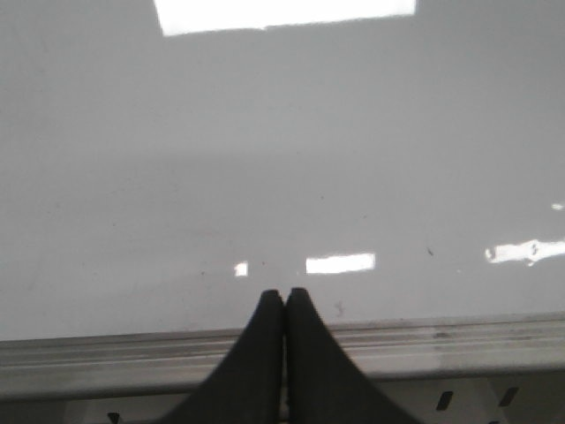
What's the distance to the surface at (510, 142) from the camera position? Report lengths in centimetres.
16.6 centimeters

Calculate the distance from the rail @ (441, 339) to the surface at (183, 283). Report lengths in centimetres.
9.7 centimeters

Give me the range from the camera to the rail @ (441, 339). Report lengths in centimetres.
15.9 centimeters

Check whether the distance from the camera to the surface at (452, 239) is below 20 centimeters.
yes

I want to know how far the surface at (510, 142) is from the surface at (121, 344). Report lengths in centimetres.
16.3 centimeters

